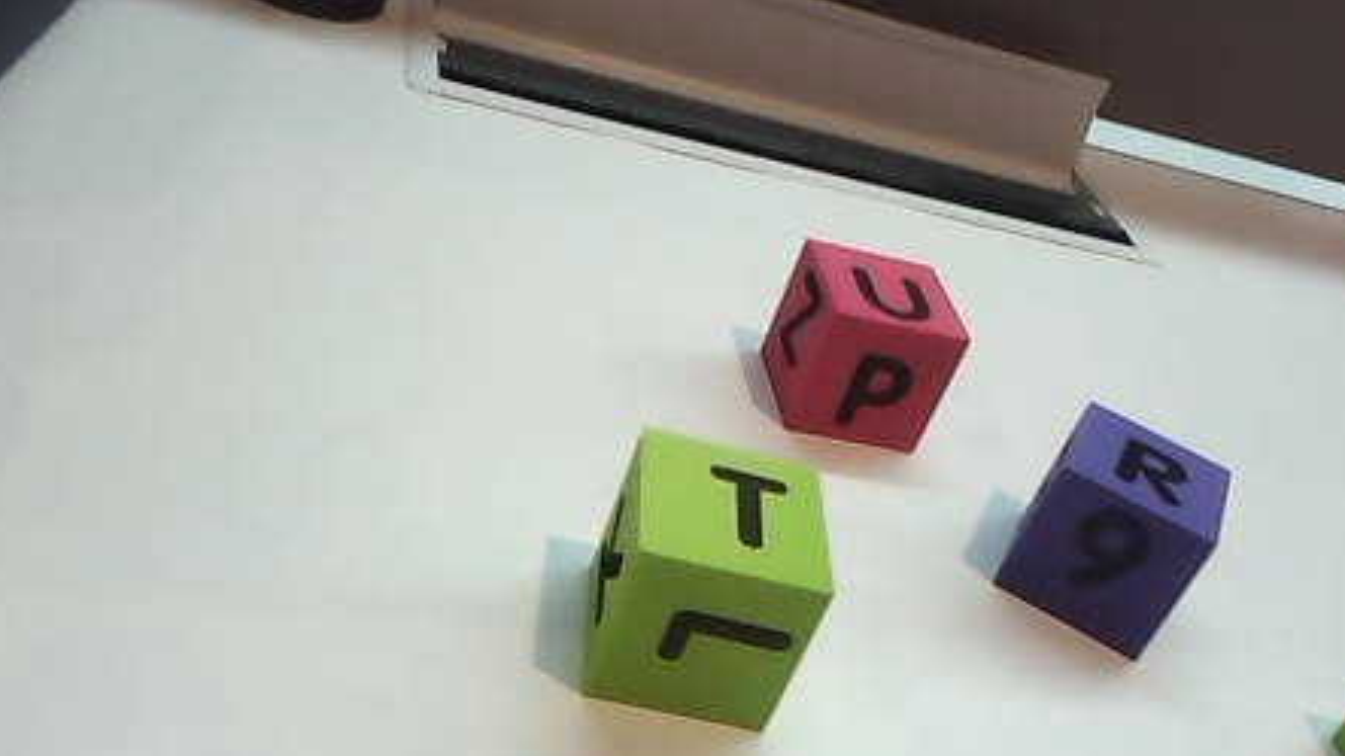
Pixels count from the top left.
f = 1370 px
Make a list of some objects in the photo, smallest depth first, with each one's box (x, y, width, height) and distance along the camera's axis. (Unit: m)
- green cube: [583, 428, 249, 301]; 0.325 m
- purple cube: [996, 404, 234, 255]; 0.417 m
- red cube: [762, 240, 207, 212]; 0.463 m

